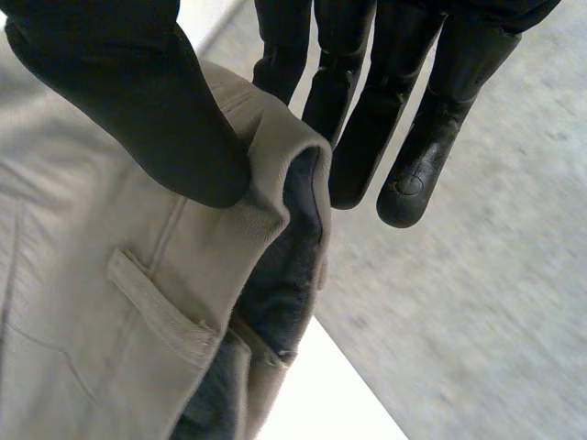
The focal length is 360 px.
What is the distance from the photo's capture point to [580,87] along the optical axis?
613mm

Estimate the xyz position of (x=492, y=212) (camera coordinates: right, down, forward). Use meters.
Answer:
(0.371, -0.009, 0.660)

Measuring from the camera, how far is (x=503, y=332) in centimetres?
64.2

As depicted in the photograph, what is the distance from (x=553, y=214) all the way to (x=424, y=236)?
21.6cm

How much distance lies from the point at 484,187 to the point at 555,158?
0.393ft

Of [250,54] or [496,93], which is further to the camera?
[250,54]

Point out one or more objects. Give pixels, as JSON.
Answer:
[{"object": "waistband", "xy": [271, 206]}]

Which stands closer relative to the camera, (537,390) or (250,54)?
(537,390)

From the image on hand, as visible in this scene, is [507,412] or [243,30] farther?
[243,30]

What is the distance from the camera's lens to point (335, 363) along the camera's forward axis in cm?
70.4

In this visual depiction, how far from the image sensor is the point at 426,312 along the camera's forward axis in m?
0.696

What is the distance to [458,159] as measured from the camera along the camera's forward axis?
2.258ft

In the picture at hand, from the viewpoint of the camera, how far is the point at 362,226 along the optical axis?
0.757m

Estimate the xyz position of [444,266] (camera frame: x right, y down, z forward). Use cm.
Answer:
(29.4, 9.4, 68.8)

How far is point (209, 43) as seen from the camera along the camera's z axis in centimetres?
94.6

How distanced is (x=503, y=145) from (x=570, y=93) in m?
0.130

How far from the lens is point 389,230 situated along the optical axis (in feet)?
2.406

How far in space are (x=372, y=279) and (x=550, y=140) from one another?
40.5 cm
